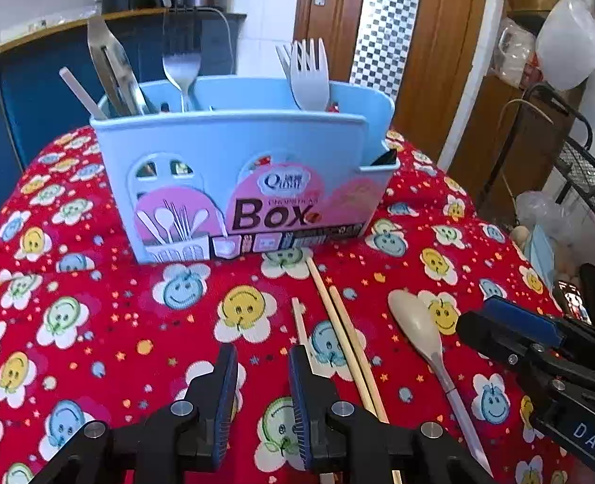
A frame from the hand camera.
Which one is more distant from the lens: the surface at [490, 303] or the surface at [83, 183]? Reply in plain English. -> When the surface at [490, 303] and the surface at [83, 183] are compared by camera distance, the farther is the surface at [83, 183].
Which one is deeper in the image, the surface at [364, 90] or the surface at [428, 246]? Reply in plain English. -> When the surface at [428, 246] and the surface at [364, 90] are compared by camera distance, the farther is the surface at [428, 246].
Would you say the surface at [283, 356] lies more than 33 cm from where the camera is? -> No.
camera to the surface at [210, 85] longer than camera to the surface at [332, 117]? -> Yes.
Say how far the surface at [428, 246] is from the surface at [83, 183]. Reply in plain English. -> In the real scene, the surface at [428, 246] and the surface at [83, 183] are separated by 34.4 cm, point to point.
